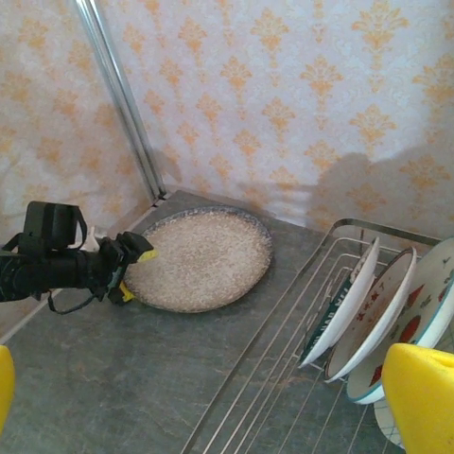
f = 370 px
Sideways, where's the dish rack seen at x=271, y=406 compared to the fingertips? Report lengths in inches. 3.7 in right
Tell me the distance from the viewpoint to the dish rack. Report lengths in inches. about 18.2 in
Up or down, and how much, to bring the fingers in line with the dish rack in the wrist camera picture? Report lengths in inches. 13.2 in down
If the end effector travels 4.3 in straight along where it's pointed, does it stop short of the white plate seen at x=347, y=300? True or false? true
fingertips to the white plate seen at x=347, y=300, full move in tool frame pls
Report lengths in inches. 5.8 in right, 6.0 in down, 8.8 in forward
